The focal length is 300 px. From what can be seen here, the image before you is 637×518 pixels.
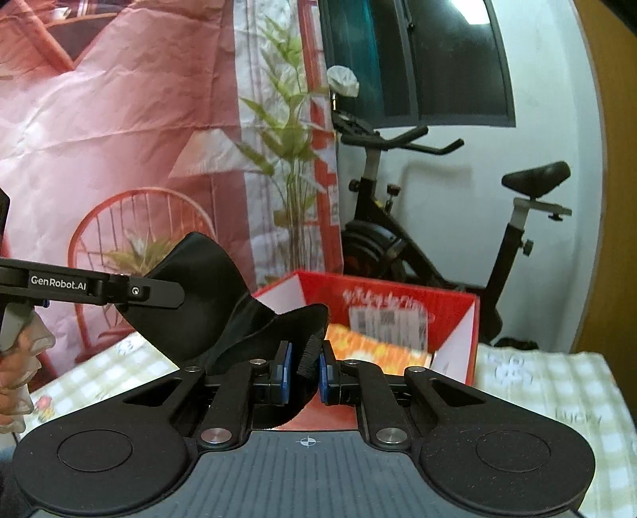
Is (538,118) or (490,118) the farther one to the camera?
(490,118)

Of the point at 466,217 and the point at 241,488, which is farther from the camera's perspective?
the point at 466,217

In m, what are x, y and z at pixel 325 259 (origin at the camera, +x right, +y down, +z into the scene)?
(0.074, -0.072, 1.116)

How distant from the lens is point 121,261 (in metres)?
0.618

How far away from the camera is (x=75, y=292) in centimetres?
12.7

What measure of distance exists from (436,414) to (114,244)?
0.731 meters

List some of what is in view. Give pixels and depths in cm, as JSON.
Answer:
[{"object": "open red strawberry-printed cardboard box", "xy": [458, 319], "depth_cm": 39.5}]

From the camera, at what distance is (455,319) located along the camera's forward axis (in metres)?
0.397

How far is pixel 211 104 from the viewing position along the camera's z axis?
0.681m

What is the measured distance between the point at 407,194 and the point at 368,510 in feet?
4.639

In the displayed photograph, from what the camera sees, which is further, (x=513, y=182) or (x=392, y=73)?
(x=392, y=73)

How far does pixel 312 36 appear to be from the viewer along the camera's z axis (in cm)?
83.5

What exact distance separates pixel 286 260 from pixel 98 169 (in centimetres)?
65.4

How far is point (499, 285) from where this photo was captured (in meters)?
0.845

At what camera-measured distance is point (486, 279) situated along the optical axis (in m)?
1.125

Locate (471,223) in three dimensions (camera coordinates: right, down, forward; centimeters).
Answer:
(71.0, -23.7, 111.6)

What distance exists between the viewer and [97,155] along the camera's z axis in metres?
0.514

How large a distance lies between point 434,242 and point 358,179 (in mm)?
445
